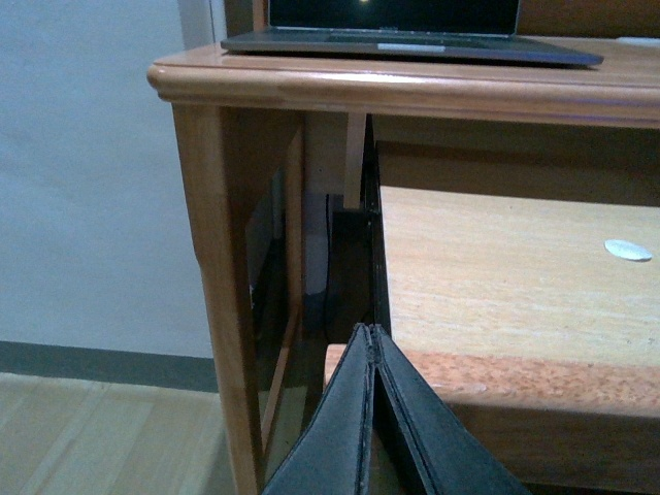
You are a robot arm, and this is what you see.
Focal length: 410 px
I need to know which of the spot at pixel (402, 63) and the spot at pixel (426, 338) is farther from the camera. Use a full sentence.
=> Between the spot at pixel (426, 338) and the spot at pixel (402, 63), the one that lies farther from the camera is the spot at pixel (402, 63).
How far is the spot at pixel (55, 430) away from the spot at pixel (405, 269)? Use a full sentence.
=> The estimated distance from the spot at pixel (405, 269) to the spot at pixel (55, 430) is 932 millimetres.
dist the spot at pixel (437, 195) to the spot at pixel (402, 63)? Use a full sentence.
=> The distance of the spot at pixel (437, 195) from the spot at pixel (402, 63) is about 102 millimetres.
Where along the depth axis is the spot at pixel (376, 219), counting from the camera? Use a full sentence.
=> Along the camera's viewing axis, the spot at pixel (376, 219) is 279 millimetres out.
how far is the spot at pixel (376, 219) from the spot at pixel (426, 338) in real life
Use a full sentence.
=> The segment joining the spot at pixel (426, 338) and the spot at pixel (376, 219) has a length of 119 millimetres.
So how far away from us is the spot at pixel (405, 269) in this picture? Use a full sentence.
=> Judging by eye, the spot at pixel (405, 269) is 222 millimetres from the camera.
